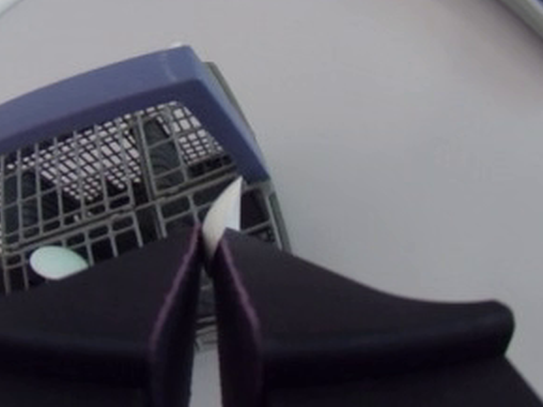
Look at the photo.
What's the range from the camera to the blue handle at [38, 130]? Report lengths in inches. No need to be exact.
5
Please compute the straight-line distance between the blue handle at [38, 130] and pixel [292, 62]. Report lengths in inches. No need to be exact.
11
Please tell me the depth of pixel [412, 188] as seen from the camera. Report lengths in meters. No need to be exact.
0.32
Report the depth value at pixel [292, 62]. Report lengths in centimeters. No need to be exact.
37
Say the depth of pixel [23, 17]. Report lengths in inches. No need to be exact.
18
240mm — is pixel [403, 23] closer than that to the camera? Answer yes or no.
no
